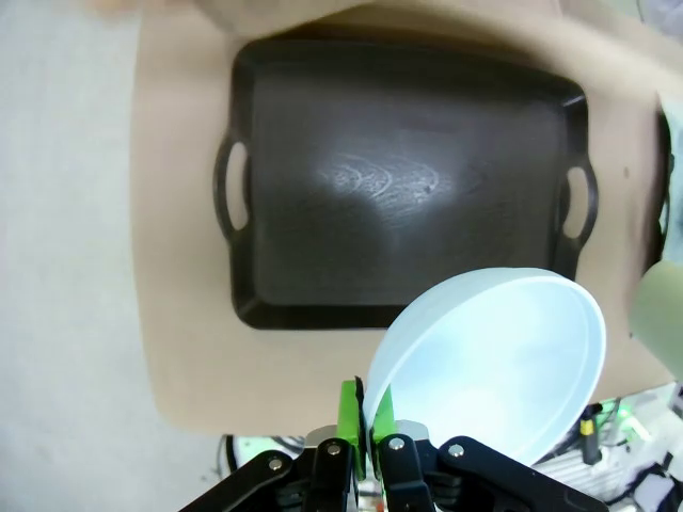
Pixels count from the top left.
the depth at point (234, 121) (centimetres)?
35.0 cm

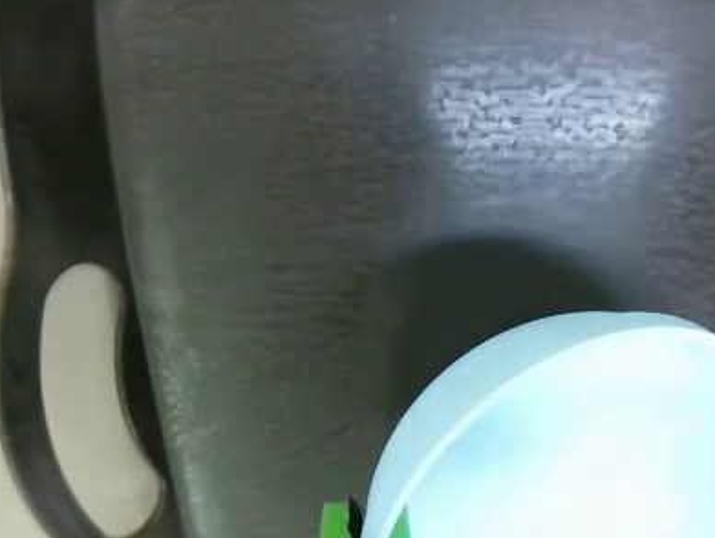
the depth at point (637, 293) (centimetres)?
18.2 cm

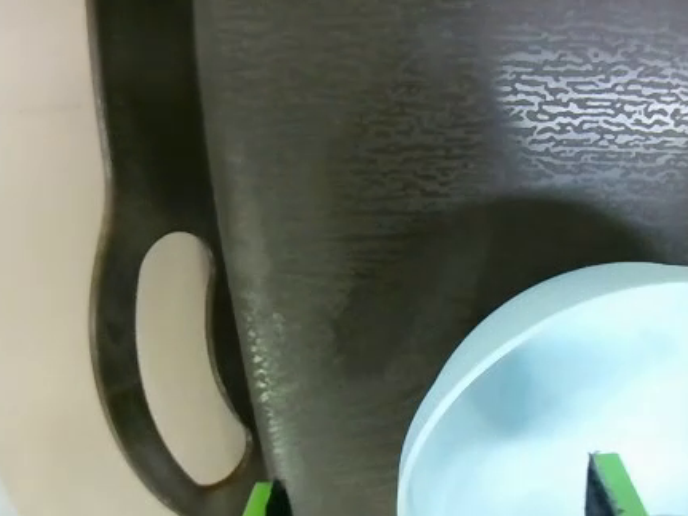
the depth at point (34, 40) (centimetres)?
13.4 cm

